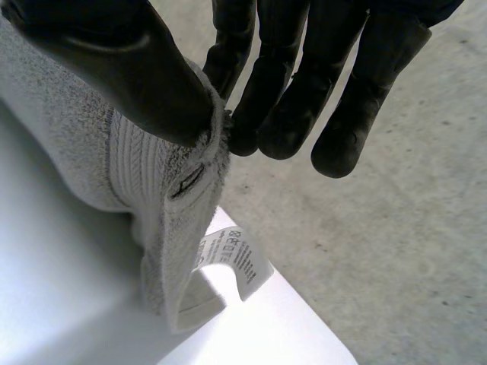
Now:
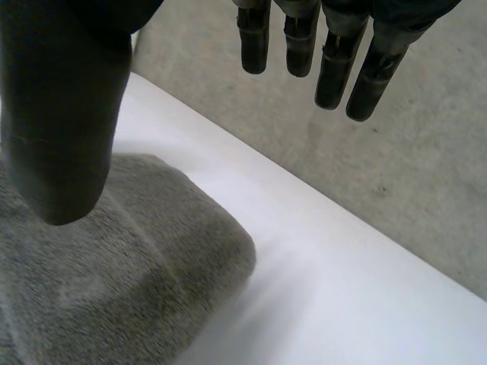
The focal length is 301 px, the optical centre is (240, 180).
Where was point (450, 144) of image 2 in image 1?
[299, 161]
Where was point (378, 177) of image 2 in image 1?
[243, 176]
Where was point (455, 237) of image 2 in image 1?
[287, 237]
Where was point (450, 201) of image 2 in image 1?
[290, 207]
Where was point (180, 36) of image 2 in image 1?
out of view
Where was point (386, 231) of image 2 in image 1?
[240, 223]
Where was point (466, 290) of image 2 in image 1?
[285, 281]
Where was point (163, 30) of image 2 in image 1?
out of view
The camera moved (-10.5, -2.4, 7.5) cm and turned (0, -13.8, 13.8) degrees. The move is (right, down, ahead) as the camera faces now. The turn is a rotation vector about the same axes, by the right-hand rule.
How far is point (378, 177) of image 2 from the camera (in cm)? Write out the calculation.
In image 1: (243, 176)
Lens distortion: small
Without the rotation = (243, 176) rotated by (0, 13.8, -13.8) degrees = (315, 166)
Shift in x = 315 - 378 = -63 px
Pixels from centre = 315 - 240 = 75 px
Depth = (focal length × move right - pixels from centre × move ahead) / shift = (301 × (-10.5) - 75 × 7.5) / (-63) = (-3160.5 - 562.5) / (-63) = -3723 / (-63) = 59.1 cm
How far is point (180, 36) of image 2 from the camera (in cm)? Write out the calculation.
In image 1: out of view, so can't triangulate
Depth by eye ≈ 80.0 cm
